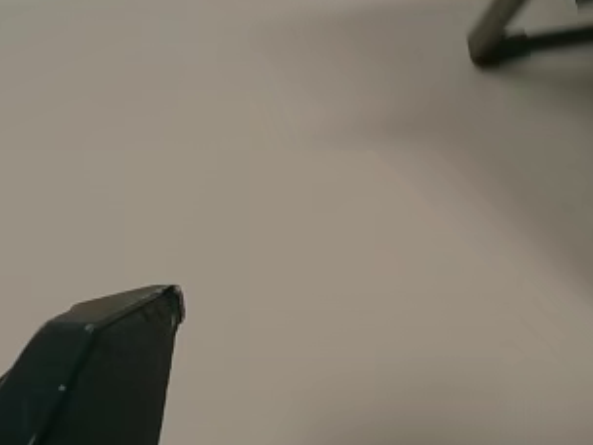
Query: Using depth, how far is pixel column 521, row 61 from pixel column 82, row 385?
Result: About 225 mm apart.
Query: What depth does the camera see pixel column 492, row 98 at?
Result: The depth is 255 mm.
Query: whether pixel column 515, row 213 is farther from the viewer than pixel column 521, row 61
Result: No.
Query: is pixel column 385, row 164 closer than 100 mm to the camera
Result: No.
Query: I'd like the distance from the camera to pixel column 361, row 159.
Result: About 250 mm.
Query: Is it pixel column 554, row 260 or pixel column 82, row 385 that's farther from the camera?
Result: Pixel column 554, row 260 is more distant.
